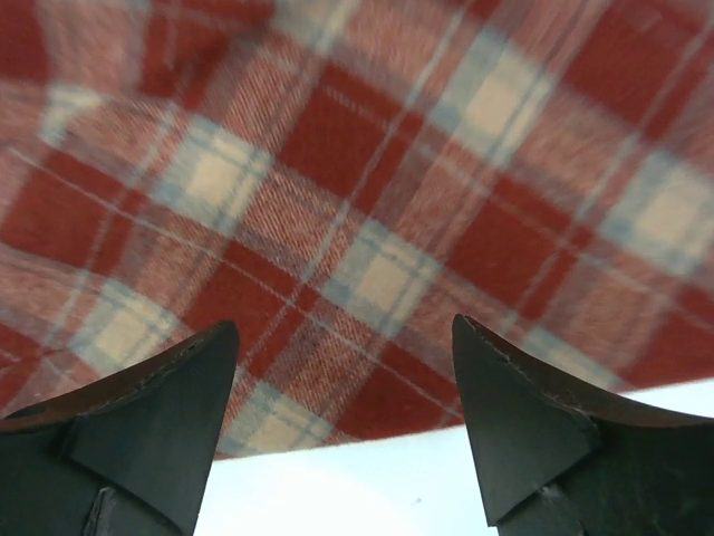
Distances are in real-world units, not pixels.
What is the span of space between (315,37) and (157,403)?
164 millimetres

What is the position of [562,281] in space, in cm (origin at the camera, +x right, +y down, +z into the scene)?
(9.2, 0.6, 20.0)

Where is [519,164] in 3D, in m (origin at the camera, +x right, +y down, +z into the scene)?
(0.070, -0.045, 0.194)

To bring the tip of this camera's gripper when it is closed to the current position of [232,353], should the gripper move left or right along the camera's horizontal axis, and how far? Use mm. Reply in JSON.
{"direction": "left", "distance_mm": 36}

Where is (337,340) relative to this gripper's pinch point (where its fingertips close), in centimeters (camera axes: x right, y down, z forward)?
(-0.5, 1.5, 6.2)

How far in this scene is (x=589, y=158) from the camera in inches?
7.56

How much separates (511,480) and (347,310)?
12.4 cm

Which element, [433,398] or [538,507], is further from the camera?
[433,398]

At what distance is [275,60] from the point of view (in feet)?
0.637

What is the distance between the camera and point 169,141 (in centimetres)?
20.3

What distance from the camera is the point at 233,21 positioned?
192mm

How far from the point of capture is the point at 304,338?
21.2cm

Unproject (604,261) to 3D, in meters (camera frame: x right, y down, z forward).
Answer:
(0.110, -0.003, 0.198)

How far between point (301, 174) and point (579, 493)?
0.547ft

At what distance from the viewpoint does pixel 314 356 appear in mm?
213

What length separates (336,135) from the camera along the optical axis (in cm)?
19.7

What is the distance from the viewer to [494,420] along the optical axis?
104mm

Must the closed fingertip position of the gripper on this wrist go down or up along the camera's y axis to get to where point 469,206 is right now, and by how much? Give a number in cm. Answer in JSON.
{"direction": "up", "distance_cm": 4.7}

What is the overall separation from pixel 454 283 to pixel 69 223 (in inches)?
7.30

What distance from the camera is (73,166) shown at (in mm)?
207

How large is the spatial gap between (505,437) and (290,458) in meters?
0.157

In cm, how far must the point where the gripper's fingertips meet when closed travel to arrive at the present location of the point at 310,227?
7.0

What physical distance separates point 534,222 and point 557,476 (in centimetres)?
14.5

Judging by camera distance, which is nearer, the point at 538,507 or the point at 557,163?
the point at 538,507

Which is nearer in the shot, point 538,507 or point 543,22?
point 538,507
